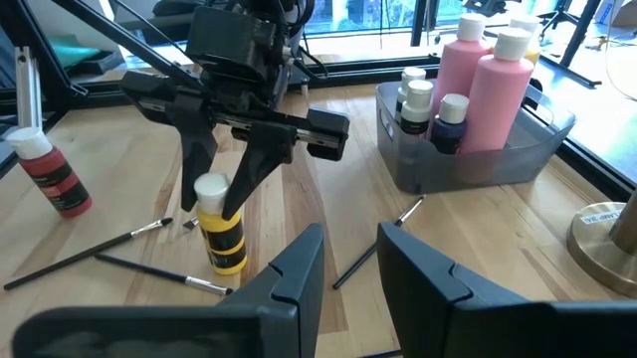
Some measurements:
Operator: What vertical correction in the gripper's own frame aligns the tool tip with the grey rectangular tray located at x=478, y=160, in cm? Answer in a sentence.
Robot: It's 4.6 cm down.
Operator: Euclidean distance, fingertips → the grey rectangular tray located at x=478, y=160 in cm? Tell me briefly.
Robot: 28.1 cm away.
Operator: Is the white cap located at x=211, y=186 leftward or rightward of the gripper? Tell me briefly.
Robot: Easy: left.
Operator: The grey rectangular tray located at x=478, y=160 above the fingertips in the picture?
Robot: Yes.
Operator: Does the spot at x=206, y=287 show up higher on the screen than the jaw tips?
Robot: No.
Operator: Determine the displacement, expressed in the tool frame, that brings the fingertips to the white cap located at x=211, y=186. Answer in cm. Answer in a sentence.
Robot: In the end effector's own frame, reaching the white cap located at x=211, y=186 takes a move of 9.6 cm left, 3.4 cm down and 12.8 cm forward.
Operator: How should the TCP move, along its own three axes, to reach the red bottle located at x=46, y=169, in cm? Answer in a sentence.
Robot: It's 28.9 cm left, 4.7 cm down and 20.4 cm forward.
